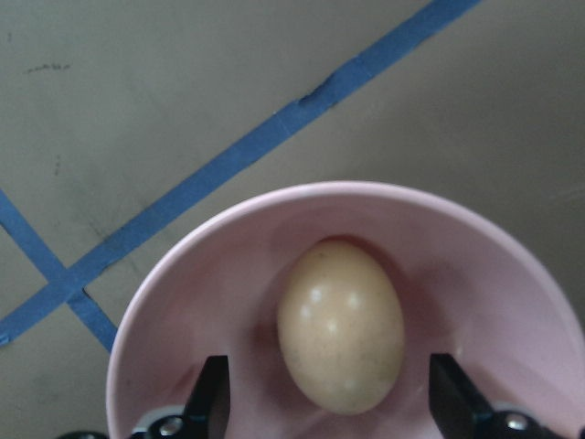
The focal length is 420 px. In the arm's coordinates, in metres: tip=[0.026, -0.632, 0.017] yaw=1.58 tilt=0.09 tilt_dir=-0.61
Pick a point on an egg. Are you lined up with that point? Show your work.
Egg: pixel (340, 322)
Where the gripper would land: (327, 372)
Gap right in the image ≈ 0.003 m
Gap up in the image ≈ 0.031 m
Image right, in the arm's axes = (cos(yaw), sin(yaw)) = (cos(1.58), sin(1.58)) = (-0.009, 1.000)
Image up, in the arm's axes = (-sin(yaw), cos(yaw)) = (-1.000, -0.009)
Move = gap right × image right + gap up × image up = 0.003 × (-0.009, 1.000) + 0.031 × (-1.000, -0.009) = (-0.031, 0.003) m
Target = tip + move = (0.026, -0.632) + (-0.031, 0.003) = (-0.005, -0.629) m
Distance to move = √((-0.031)² + 0.003²) = 0.031 m
Lined up (within 0.02 m)? 0.031 ≥ 0.02, so no
